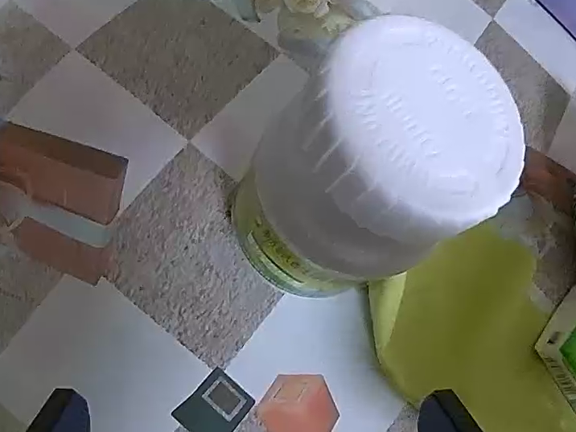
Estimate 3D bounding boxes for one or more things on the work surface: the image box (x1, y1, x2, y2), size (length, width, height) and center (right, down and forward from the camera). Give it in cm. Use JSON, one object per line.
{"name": "white plastic bottle", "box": [232, 16, 525, 296], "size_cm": [5.3, 4.7, 10.2], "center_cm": [1.5, -0.6, 14.4]}

